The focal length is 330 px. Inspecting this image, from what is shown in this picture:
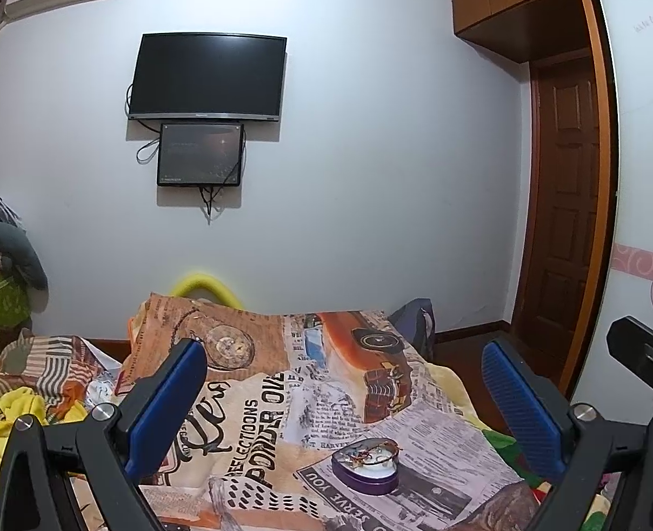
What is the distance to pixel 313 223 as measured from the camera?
165.6 cm

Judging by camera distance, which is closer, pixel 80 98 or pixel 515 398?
pixel 515 398

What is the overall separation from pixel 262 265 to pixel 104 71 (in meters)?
1.318

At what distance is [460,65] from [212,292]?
1.969 m

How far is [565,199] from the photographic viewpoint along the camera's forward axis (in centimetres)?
166.7

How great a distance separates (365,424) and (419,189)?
4.929ft

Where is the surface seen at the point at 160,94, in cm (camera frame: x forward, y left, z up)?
(122.6, 76.8, 75.8)

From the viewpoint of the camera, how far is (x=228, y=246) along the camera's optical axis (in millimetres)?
1559

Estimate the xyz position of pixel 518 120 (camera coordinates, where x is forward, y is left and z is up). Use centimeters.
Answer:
(191.0, -135.8, 102.1)

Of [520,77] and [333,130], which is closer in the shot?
[333,130]

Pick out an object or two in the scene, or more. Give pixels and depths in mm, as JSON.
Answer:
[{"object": "purple heart-shaped tin", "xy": [366, 468], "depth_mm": 398}, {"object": "newspaper-print blanket", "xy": [262, 439], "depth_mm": 451}]

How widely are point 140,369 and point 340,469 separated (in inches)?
20.41

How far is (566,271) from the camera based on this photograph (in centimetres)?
168.4

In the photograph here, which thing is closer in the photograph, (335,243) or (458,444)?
(458,444)

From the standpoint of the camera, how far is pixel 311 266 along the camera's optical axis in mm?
1707

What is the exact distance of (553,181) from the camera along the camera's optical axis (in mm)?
1744

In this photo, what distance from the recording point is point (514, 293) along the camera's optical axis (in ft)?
7.042

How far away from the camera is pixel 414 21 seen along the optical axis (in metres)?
1.538
